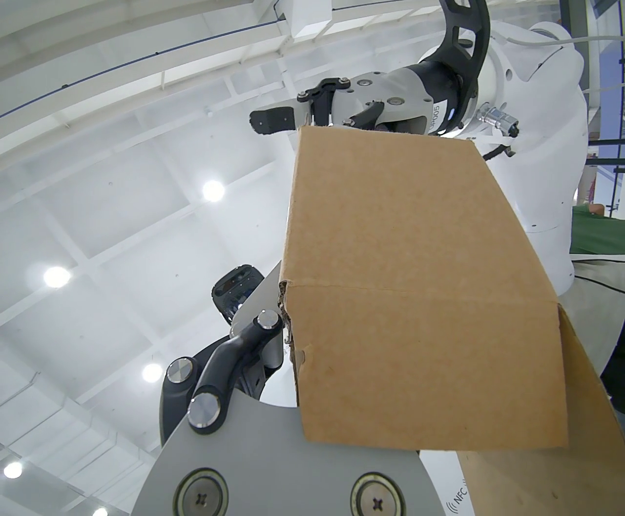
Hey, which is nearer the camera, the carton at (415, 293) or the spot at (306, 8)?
The carton at (415, 293).

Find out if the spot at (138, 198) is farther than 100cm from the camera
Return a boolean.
True

